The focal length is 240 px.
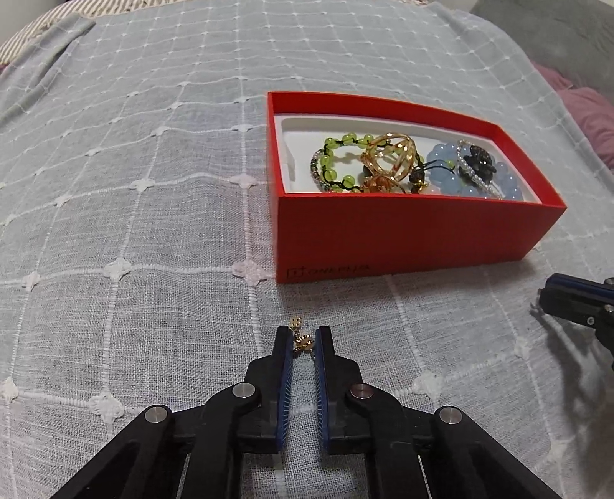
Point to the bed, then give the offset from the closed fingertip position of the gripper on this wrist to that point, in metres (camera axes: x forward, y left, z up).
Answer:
(154, 230), offset (0.009, 0.085, 0.050)

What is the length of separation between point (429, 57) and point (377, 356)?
2.124 ft

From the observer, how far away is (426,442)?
0.061 meters

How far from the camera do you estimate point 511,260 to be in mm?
152

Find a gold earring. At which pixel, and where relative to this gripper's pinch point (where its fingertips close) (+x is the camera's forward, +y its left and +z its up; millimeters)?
(303, 342), offset (-17, 1, -1)

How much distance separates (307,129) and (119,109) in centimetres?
24.6

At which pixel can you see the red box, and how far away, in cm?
[402, 237], 11.6 cm

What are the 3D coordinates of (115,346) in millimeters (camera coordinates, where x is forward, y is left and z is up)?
(99, 85, -39)

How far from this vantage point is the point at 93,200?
5.83 inches

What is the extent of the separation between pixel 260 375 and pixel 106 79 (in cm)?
51.1

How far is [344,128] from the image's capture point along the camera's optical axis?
0.493 ft

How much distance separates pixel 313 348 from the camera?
11.3 cm

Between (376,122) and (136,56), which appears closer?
(376,122)

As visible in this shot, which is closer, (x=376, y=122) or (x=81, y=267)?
(x=81, y=267)

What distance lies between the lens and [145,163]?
0.572ft

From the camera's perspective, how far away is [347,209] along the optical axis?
0.098m

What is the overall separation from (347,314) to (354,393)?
0.168 feet

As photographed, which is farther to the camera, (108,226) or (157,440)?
(108,226)

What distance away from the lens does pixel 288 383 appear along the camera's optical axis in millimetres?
90

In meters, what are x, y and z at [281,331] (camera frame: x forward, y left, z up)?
(0.107, 0.010, -0.029)
